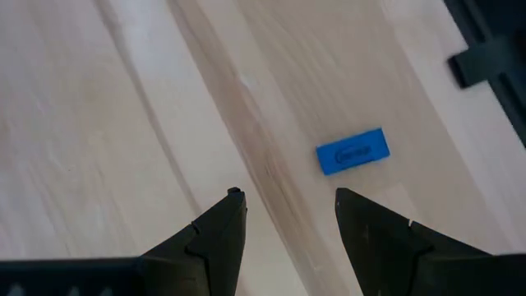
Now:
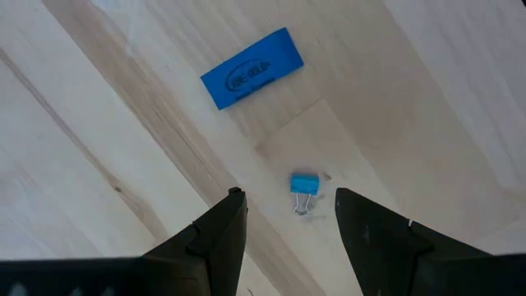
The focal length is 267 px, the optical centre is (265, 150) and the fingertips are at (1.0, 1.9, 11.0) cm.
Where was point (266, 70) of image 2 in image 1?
[368, 153]
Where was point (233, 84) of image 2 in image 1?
[341, 158]
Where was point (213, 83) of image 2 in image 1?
[323, 154]
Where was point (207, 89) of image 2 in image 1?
[319, 157]
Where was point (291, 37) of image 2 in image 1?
[384, 135]
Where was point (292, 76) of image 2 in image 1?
[380, 162]
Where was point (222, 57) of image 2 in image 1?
[332, 137]
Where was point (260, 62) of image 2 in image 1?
[364, 147]
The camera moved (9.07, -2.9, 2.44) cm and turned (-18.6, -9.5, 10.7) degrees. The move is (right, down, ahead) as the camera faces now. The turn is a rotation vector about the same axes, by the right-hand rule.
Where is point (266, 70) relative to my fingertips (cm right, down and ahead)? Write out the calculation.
Same point in image 1: (368, 153)
Lens distortion: small
Corrected for the turn = (368, 153) rotated by (18.6, 9.5, -10.7) degrees = (422, 33)
Shift in x = 422 − 266 = 156 px
Pixels from centre = 422 − 265 = 157 px
Depth = (focal length × move right − pixels from centre × move ahead) ÷ shift = (267 × 9.07 − 157 × 2.44) ÷ 156 = (2421.69 − 383.08) ÷ 156 = 2038.61 ÷ 156 = 13.1 cm
Right of the camera = (x − centre x) × depth ÷ focal length = (266 − 265) × 13.1 ÷ 267 = 0.0 cm
Down from the camera = (y − centre y) × depth ÷ focal length = (70 − 150) × 13.1 ÷ 267 = -3.9 cm
Offset = (right, down, depth) − fingertips = (0.0, -3.9, 13.1) − (1.0, 1.9, 11.0) = (-1.0, -5.8, 2.1) cm
If I closed now, would that point be between the fingertips? no
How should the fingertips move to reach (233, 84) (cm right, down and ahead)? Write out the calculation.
Same point in image 1: (341, 158)
Lens distortion: small
Corrected for the turn = (341, 158) rotated by (18.6, 9.5, -10.7) degrees = (389, 46)
Shift in x = 389 − 233 = 156 px
Pixels from centre = 389 − 265 = 124 px
Depth = (focal length × move right − pixels from centre × move ahead) ÷ shift = (267 × 9.07 − 124 × 2.44) ÷ 156 = (2421.69 − 302.56) ÷ 156 = 2119.13 ÷ 156 = 13.6 cm
Right of the camera = (x − centre x) × depth ÷ focal length = (233 − 265) × 13.6 ÷ 267 = -1.6 cm
Down from the camera = (y − centre y) × depth ÷ focal length = (84 − 150) × 13.6 ÷ 267 = -3.4 cm
Offset = (right, down, depth) − fingertips = (-1.6, -3.4, 13.6) − (1.0, 1.9, 11.0) = (-2.6, -5.3, 2.6) cm
If I closed now, would that point be between the fingertips? no
